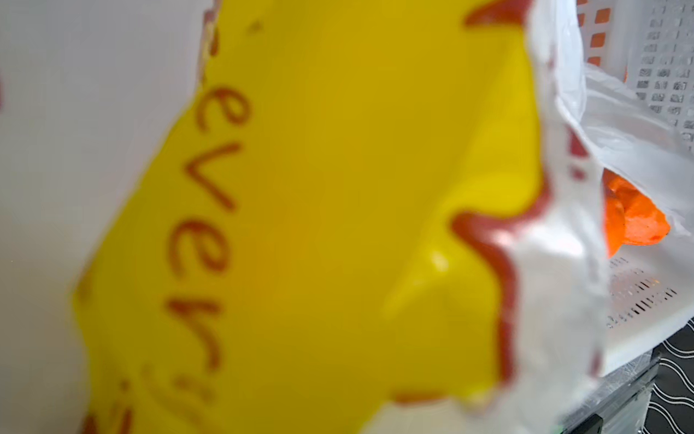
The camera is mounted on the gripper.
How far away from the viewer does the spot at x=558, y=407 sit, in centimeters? 6.4 cm.
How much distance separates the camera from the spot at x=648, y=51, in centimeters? 34.1 cm.
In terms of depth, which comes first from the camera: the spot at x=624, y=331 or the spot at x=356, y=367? The spot at x=356, y=367.
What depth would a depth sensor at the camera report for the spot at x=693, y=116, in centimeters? 33.0 cm.
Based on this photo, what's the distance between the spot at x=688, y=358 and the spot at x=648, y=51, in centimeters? 51.2 cm.
